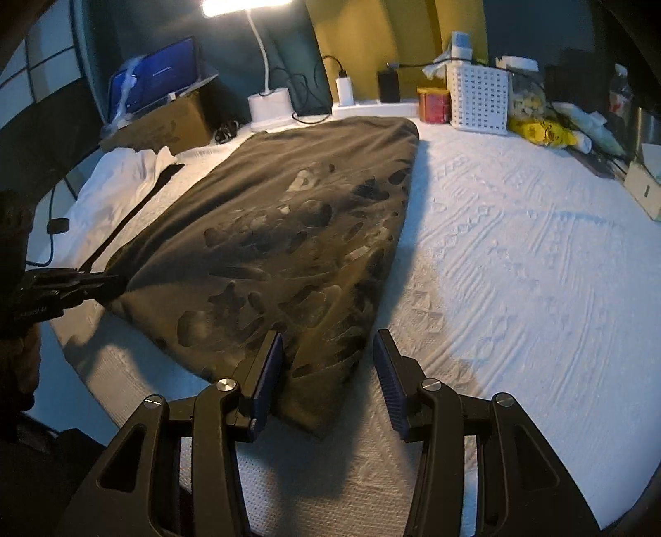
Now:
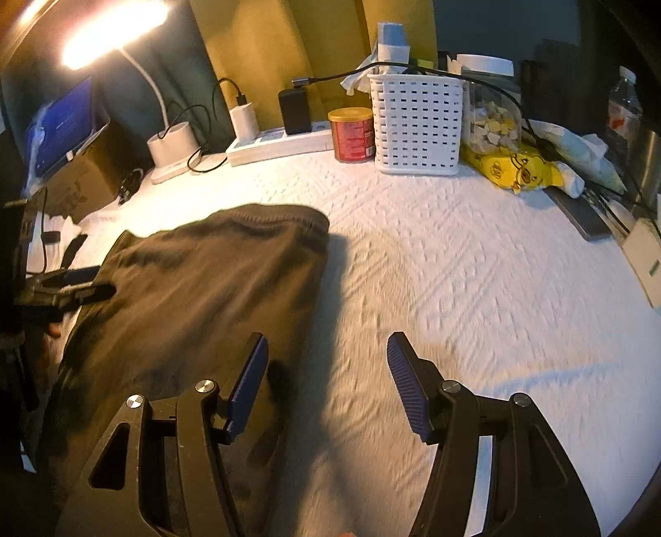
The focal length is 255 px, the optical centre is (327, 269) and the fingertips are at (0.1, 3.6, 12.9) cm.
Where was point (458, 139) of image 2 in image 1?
[506, 110]
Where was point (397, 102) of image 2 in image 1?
[469, 82]
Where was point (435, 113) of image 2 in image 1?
[492, 91]
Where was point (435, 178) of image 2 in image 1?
[492, 135]
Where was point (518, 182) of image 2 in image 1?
[546, 138]
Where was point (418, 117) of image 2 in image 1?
[482, 93]
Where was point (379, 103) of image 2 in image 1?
[457, 82]
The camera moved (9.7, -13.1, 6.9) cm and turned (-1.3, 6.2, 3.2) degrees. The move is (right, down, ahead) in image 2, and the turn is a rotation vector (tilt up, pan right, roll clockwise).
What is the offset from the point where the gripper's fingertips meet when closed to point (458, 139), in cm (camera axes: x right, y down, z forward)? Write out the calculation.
Same point in image 1: (506, 110)
Lens distortion: too large to triangulate
Depth ≈ 21.4 cm
Right of the camera ≈ 13.5 cm
Down from the camera ≈ -13.4 cm
From the fingertips = (right, down, depth) - fingertips = (13.5, -13.4, 21.4) - (0.1, 3.6, 12.9) = (13.4, -17.0, 8.5) cm
Would the fingertips close on that exact spot? no
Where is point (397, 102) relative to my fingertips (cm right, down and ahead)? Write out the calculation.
Same point in image 1: (469, 82)
Lens distortion: too large to triangulate
Depth ≈ 19.9 cm
Right of the camera ≈ 6.7 cm
Down from the camera ≈ -15.9 cm
From the fingertips = (right, down, depth) - fingertips = (6.7, -15.9, 19.9) - (0.1, 3.6, 12.9) = (6.6, -19.5, 7.0) cm
Would the fingertips close on that exact spot? no
